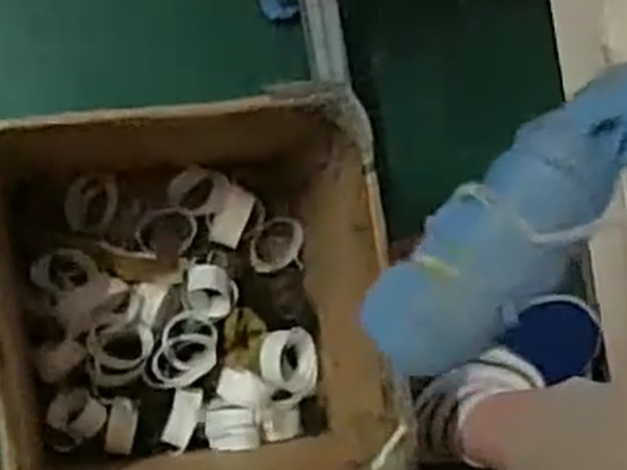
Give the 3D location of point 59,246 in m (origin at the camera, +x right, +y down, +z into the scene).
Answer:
(-0.232, 0.010, 0.855)

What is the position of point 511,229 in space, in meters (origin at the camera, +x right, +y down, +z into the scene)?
(0.040, -0.001, 0.208)

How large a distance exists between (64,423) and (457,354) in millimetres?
688

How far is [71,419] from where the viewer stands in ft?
2.735

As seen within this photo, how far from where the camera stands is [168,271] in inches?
34.90

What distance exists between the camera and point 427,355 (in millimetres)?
209

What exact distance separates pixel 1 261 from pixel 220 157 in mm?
221

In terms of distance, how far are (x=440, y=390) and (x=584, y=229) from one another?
696 mm

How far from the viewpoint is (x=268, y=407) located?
0.875 m

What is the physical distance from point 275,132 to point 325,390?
24.7 centimetres

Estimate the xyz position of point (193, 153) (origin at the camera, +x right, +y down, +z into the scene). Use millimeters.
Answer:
(-113, -74, 889)

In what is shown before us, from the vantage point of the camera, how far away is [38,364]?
0.848 meters

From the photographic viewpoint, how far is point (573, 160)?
0.210 metres

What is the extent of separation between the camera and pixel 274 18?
3.191ft

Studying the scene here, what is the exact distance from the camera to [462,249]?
0.211 meters

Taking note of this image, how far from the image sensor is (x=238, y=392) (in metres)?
0.872
